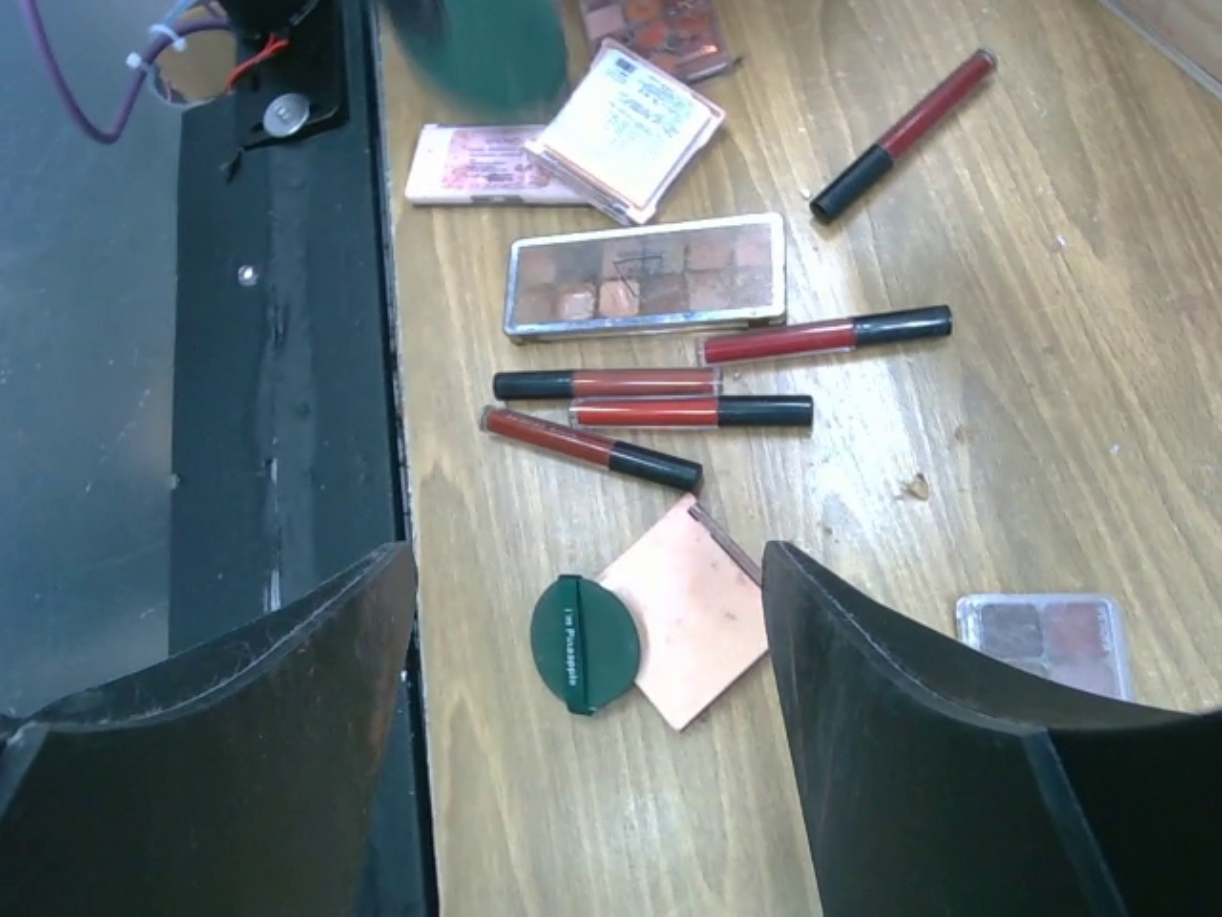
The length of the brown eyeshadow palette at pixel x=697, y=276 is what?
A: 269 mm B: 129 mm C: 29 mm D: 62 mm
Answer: B
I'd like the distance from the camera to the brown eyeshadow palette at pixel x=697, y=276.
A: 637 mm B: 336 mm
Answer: B
